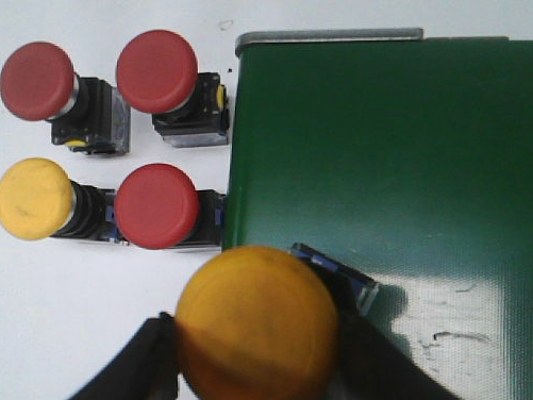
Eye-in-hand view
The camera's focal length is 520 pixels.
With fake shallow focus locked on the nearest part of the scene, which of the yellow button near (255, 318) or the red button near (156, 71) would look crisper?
the yellow button
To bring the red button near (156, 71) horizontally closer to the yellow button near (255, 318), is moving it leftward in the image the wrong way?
yes
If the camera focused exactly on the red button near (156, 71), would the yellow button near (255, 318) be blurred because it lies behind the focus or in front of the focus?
in front of the focus
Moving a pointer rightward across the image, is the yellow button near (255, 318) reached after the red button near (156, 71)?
yes
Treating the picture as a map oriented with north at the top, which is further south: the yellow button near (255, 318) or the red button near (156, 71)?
the yellow button
